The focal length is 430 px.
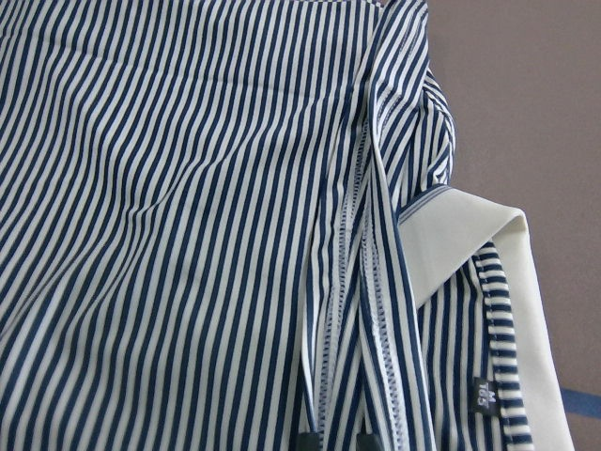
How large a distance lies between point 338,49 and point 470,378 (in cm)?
19.9

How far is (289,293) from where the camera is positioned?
0.202m

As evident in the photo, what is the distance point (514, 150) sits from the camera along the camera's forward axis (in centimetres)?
25.3

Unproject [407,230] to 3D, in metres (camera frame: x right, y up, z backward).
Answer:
(0.053, -0.003, -0.217)

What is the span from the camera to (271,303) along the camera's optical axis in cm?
20.0

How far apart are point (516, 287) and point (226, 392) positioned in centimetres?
13.9

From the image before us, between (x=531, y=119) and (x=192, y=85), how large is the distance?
206mm

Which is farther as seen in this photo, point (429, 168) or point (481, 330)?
point (429, 168)

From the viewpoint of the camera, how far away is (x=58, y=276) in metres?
0.200

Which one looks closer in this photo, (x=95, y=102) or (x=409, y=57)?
(x=95, y=102)

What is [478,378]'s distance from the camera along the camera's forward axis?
0.607ft

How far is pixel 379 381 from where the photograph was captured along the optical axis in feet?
0.583

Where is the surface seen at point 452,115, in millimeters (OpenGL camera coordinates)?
(91, 66, -264)

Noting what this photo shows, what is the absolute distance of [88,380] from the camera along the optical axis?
181 millimetres

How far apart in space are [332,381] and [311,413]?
15 millimetres

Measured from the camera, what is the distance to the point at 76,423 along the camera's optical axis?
17.2cm

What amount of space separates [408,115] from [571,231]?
0.353 ft

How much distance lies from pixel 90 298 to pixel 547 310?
0.216 m

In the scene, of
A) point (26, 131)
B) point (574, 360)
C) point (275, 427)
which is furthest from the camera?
point (26, 131)

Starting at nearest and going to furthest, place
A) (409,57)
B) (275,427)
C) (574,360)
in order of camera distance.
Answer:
(275,427)
(574,360)
(409,57)

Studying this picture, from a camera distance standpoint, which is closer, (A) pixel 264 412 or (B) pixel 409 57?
(A) pixel 264 412

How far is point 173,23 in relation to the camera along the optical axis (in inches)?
10.80

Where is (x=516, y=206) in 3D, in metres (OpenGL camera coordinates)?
(0.117, 0.010, -0.237)
